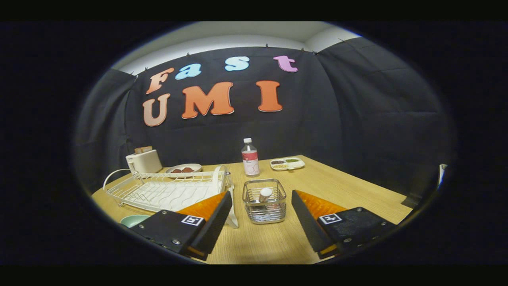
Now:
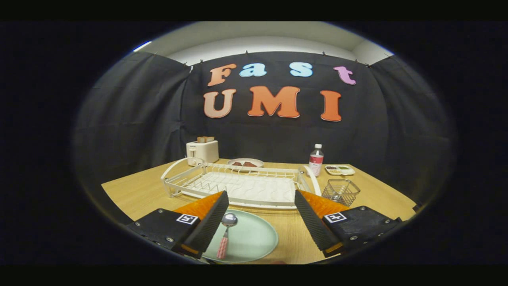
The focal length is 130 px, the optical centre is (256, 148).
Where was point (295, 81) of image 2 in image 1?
[229, 76]
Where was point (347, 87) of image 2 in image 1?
[287, 75]
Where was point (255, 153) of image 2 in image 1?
[195, 158]
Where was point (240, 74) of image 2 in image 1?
[176, 77]
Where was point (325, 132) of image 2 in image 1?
[266, 124]
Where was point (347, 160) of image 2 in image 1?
[297, 151]
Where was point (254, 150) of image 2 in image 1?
[194, 154]
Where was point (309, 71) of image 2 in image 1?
[245, 64]
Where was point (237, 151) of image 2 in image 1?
[179, 157]
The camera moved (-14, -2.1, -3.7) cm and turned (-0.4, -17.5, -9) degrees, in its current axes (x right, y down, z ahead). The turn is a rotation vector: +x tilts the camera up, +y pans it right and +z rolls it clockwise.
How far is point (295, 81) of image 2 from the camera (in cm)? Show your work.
In image 1: (229, 76)
Lens distortion: too large to triangulate
Estimated depth ~ 75.1 cm
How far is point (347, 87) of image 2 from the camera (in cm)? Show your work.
In image 1: (287, 75)
Lens distortion: too large to triangulate
Estimated depth ~ 66.9 cm
